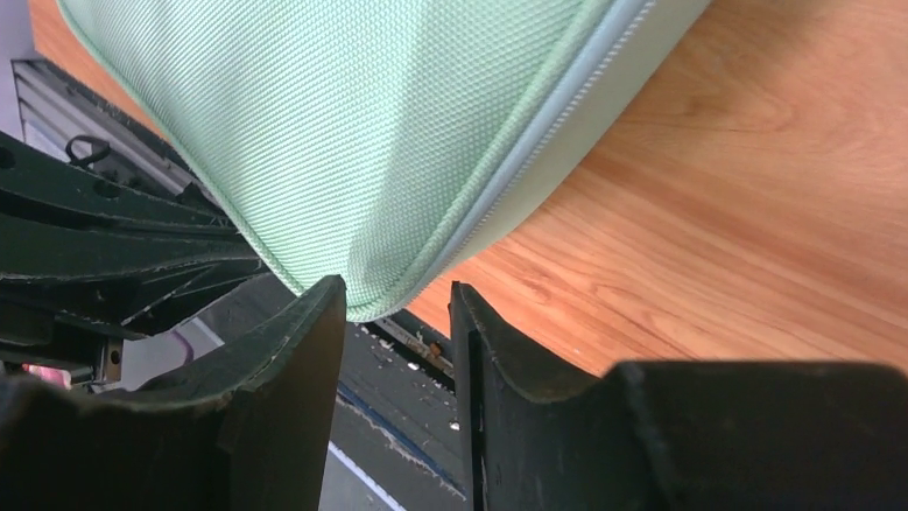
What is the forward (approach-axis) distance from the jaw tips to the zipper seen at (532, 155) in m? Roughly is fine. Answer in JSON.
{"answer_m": 0.01}
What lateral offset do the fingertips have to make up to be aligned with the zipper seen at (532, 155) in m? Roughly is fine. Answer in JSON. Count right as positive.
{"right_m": 0.03}
